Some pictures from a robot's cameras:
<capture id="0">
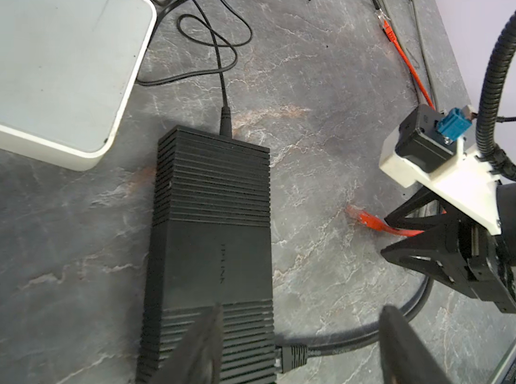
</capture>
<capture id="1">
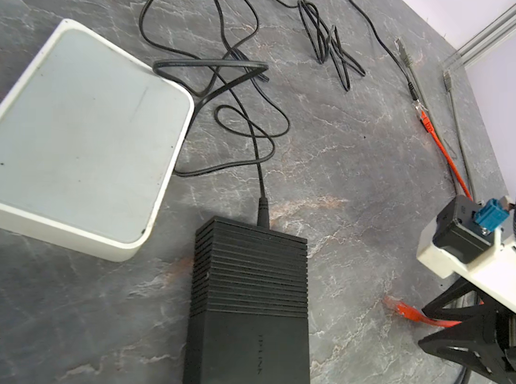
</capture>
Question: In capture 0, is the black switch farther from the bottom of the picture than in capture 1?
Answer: Yes

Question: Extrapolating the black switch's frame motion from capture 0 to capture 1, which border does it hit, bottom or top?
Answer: Bottom

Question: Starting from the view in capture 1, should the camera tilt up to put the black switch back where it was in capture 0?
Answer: No

